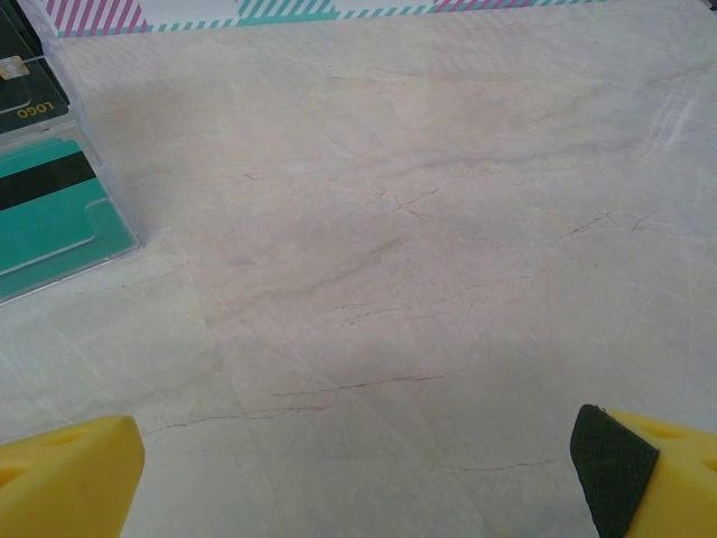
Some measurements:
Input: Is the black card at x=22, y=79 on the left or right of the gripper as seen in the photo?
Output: Left
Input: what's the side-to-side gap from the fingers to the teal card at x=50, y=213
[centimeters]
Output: Left 13.8 centimeters
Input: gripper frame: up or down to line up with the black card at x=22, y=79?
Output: Up
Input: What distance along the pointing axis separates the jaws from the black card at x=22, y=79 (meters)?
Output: 0.135 meters
